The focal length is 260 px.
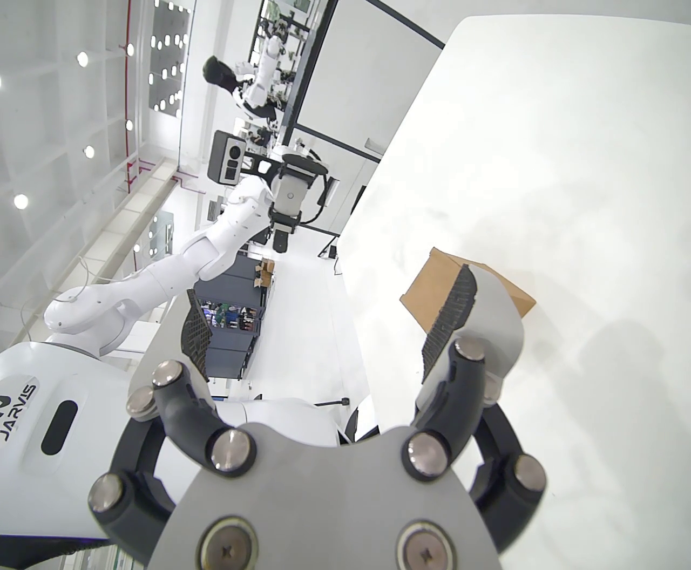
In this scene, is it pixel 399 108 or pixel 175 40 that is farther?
pixel 175 40

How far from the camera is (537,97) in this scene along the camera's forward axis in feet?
0.999

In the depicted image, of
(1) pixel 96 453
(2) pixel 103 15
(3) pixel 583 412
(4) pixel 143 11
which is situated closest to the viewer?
(3) pixel 583 412

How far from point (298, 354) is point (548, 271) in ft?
8.771

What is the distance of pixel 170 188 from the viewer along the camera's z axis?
599.1 centimetres

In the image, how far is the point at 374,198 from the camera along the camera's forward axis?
640 millimetres

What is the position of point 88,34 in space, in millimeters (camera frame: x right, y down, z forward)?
(-3941, -3792, 3561)

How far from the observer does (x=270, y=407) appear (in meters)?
0.504

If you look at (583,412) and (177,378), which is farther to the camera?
(583,412)

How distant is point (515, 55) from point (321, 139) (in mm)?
590

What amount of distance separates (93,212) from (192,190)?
6.606ft

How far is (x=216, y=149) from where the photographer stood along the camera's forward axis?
1.132 ft

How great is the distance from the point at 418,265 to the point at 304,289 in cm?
260.1

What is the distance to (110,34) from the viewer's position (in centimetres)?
396.5

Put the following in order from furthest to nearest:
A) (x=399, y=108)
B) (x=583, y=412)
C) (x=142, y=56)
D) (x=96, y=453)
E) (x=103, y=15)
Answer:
(x=142, y=56) > (x=103, y=15) > (x=399, y=108) > (x=96, y=453) > (x=583, y=412)

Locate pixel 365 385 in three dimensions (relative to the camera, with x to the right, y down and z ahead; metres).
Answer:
(0.165, 0.677, 1.565)

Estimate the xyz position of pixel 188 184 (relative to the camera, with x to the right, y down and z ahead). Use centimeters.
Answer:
(-359.3, -213.5, 611.5)

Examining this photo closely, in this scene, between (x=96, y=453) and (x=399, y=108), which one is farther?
(x=399, y=108)

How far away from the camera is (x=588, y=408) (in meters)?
0.202

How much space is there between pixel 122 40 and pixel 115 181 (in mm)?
2637

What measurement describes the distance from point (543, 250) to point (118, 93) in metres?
7.157

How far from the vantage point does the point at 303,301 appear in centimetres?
292.8

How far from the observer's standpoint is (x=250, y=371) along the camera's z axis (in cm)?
470.8
